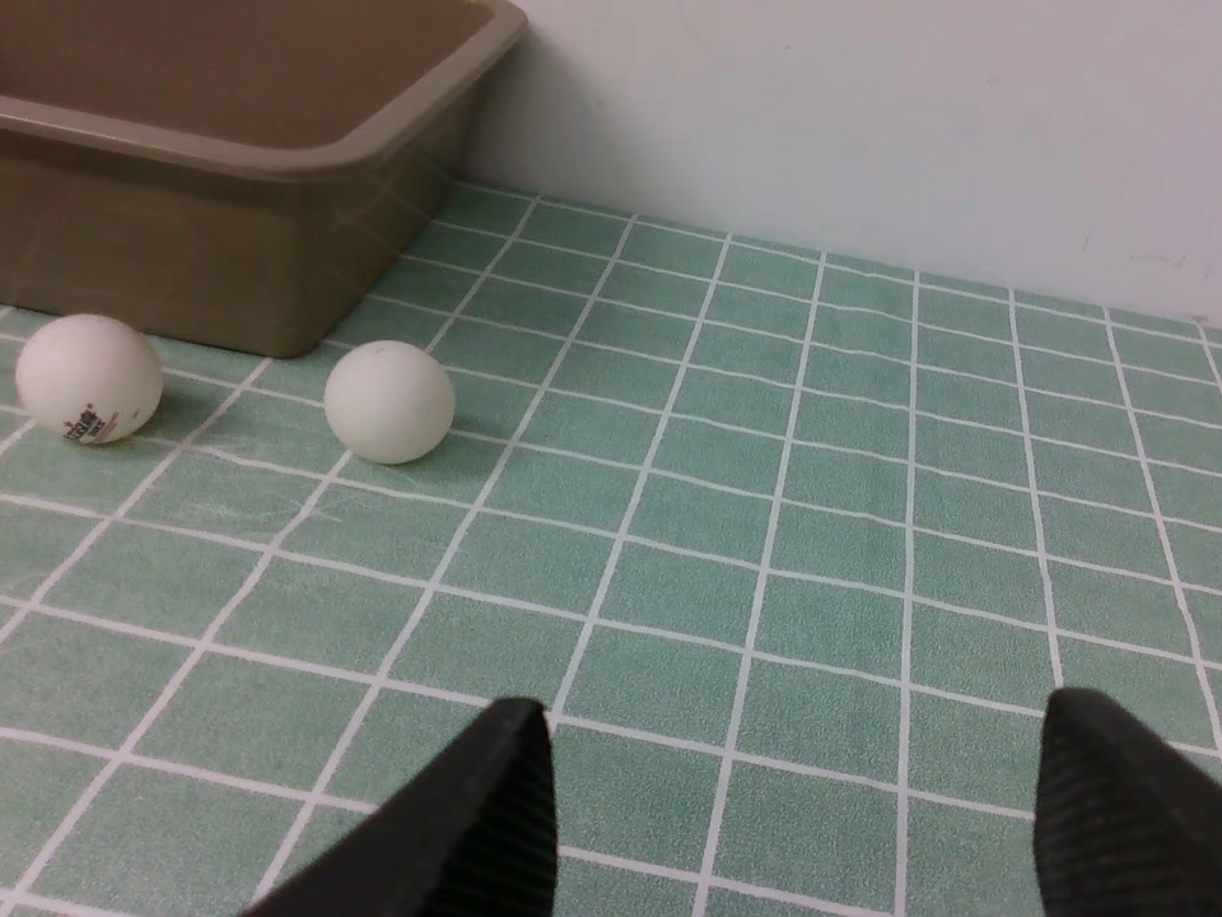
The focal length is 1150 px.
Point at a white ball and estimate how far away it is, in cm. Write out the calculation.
Location: (89, 380)
Endpoints: (89, 315), (89, 442)
Apparent span = 442 - 315 = 127 px
Physical span ≈ 3.9 cm
Depth = focal length * physical span / apparent span = 1150 * 3.9 / 127 = 35.3 cm
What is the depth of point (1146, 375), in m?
0.534
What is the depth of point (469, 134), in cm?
55.5
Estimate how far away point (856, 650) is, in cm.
35.3
